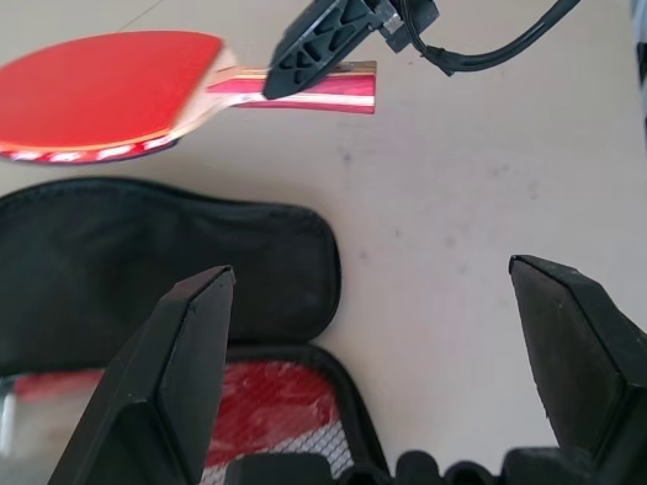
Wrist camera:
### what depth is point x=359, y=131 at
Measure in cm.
42.1 cm

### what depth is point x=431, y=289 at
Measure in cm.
29.8 cm

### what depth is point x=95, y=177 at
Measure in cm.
36.9 cm

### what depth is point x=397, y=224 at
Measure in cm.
34.0 cm

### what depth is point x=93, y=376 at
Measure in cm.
25.4 cm

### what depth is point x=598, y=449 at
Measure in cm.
8.0 cm

